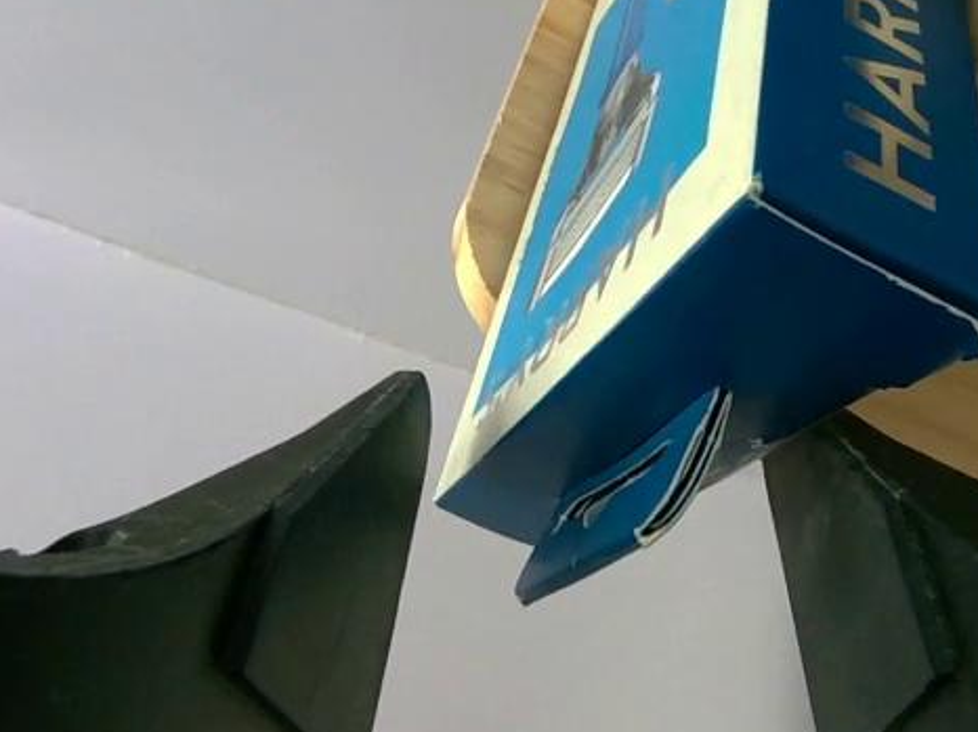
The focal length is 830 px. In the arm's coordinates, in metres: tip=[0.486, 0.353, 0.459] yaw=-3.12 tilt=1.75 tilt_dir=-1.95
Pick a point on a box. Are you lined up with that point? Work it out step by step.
Box: pixel (760, 246)
Where the gripper would land if lowered straight down: (579, 377)
Error right in the picture ≈ 0.051 m
Error up in the picture ≈ -0.048 m, after correcting for the viewing angle (in raw pixels, the point is above the landing spot)
Picture right, in the arm's axes = (cos(yaw), sin(yaw)) = (cos(-3.12), sin(-3.12)) = (-1.000, -0.022)
Picture up, in the arm's axes = (-sin(yaw), cos(yaw)) = (0.022, -1.000)
Move = error right × picture right + error up × picture up = 0.051 × (-1.000, -0.022) + (-0.048) × (0.022, -1.000) = (-0.052, 0.047) m
Goal = tip + move = (0.486, 0.353) + (-0.052, 0.047) = (0.434, 0.400) m
Distance to move = √((-0.052)² + 0.047²) = 0.070 m
Lined up (within 0.02 m)? 0.070 ≥ 0.02, so no
